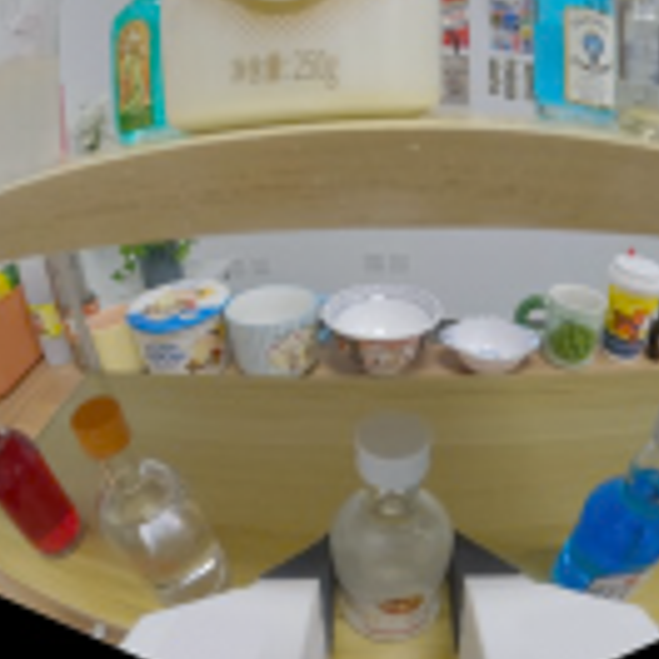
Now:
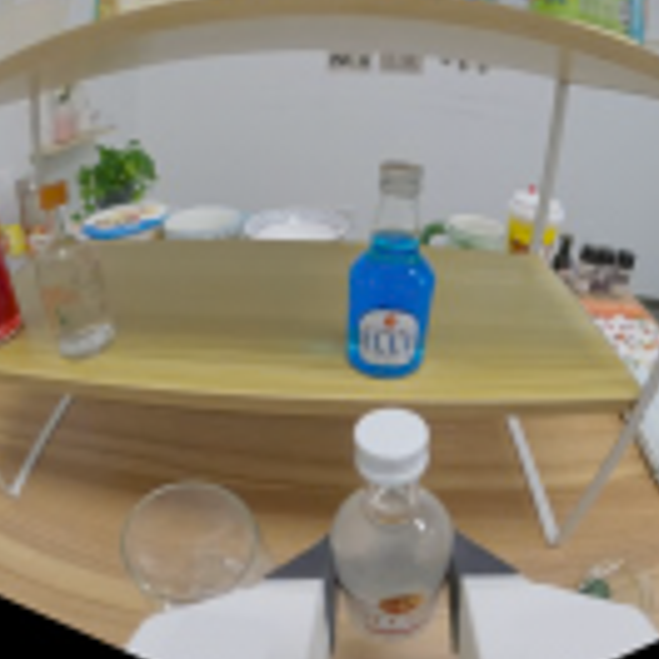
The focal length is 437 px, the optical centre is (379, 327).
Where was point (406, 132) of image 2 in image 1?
hidden
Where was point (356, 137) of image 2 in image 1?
hidden
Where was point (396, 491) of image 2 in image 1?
moved
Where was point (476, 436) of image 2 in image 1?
hidden
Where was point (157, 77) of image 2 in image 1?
hidden
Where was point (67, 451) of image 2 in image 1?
hidden
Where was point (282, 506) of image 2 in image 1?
out of view
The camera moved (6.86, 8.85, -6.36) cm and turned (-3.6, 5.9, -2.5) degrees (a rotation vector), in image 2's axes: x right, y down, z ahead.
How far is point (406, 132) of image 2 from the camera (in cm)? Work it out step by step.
Same point in image 1: hidden, so can't triangulate
Depth ≈ 181.2 cm
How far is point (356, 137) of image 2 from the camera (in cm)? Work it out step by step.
Same point in image 1: hidden, so can't triangulate
Depth ≈ 181.8 cm
